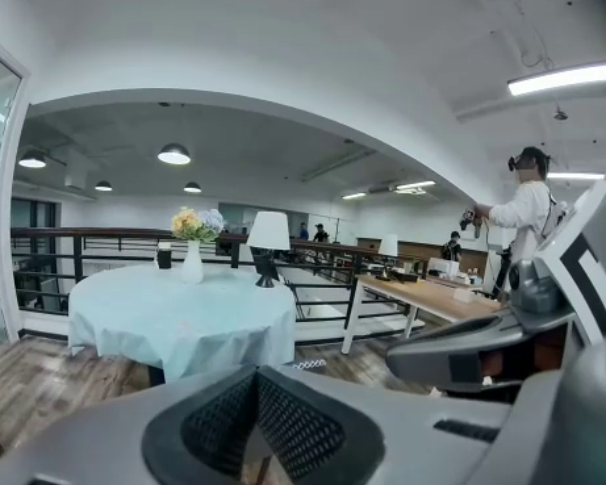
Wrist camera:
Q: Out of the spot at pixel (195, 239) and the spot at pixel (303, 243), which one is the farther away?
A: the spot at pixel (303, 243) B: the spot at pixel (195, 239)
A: A
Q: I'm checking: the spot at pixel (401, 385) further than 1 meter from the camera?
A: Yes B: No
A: A
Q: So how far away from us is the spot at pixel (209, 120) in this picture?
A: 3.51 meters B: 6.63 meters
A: A
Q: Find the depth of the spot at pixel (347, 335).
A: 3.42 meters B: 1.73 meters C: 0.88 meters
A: B
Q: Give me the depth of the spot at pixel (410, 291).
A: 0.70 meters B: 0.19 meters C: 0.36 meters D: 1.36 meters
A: D
